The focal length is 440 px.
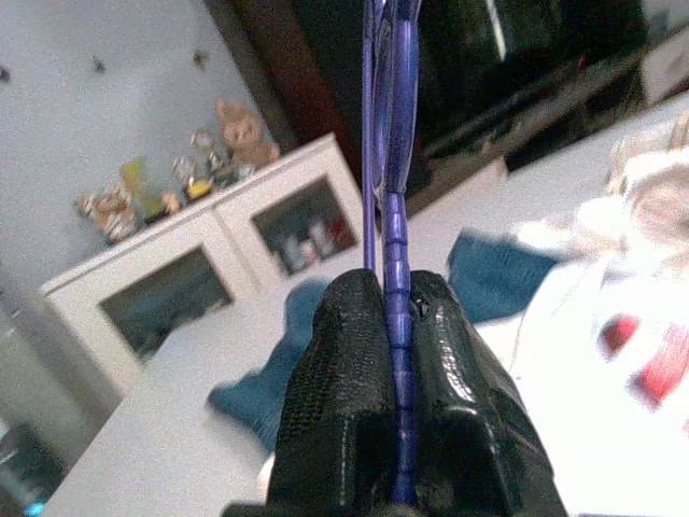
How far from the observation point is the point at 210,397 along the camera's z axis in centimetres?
47.8

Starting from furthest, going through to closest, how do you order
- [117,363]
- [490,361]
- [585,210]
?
[117,363]
[585,210]
[490,361]

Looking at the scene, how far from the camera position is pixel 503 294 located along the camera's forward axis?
332mm

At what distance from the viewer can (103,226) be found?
114.4 centimetres

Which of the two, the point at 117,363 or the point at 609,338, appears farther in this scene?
the point at 117,363

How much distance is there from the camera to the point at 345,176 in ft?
3.833

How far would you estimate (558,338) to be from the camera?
0.771 ft

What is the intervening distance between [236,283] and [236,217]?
157 mm

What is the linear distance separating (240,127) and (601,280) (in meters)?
1.220

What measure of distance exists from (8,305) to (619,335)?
1.377m

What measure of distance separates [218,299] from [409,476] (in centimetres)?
100.4

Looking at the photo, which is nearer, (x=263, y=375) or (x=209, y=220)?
(x=263, y=375)

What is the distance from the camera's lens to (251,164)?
134.0cm

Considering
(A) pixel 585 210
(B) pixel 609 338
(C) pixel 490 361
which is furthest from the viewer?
(A) pixel 585 210

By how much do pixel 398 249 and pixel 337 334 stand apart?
25 millimetres

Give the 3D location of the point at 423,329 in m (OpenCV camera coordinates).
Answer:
(0.012, 0.011, 0.072)

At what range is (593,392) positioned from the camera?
0.197 meters

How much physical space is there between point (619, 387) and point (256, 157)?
1274mm

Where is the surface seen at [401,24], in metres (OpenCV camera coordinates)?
(0.010, -0.046, 0.086)

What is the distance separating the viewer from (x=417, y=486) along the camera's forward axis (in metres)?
0.065

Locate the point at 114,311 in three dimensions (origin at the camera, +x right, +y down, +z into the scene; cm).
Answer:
(-49.0, 10.9, 91.4)

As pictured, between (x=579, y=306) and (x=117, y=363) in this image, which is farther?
(x=117, y=363)

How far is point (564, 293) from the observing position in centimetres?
26.8
